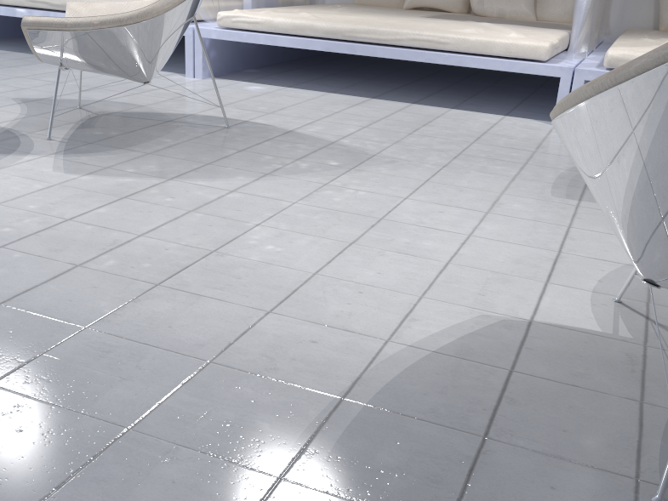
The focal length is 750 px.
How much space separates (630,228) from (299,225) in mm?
1075

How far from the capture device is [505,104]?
443 cm

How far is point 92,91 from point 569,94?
325 cm

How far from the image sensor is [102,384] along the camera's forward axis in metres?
1.35

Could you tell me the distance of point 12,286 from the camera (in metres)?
1.71

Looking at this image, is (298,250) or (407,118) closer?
(298,250)

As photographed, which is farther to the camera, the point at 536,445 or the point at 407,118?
the point at 407,118

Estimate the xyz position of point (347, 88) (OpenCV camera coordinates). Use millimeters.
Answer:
(83, -982, 4603)

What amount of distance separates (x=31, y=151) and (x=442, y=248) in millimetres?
1626

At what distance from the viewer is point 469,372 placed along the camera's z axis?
4.80ft

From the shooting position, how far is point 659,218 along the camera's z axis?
1259 mm

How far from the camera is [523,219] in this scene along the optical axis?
7.84 feet

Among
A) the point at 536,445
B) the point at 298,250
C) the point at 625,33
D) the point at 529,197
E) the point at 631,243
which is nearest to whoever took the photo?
the point at 536,445

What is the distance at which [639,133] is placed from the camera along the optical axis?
1171 millimetres

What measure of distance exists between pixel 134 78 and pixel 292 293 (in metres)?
1.68

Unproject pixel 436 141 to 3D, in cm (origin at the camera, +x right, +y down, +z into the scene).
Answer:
(46, -49, 338)

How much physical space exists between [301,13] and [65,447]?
154 inches

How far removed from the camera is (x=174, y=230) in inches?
83.0

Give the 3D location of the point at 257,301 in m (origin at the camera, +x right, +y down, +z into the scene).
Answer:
(-0.17, 0.12, 1.71)

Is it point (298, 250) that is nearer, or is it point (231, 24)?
point (298, 250)

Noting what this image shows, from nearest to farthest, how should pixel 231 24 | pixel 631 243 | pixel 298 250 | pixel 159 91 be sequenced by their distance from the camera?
1. pixel 631 243
2. pixel 298 250
3. pixel 159 91
4. pixel 231 24

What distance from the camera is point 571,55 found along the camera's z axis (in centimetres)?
373

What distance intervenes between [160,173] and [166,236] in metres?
0.64
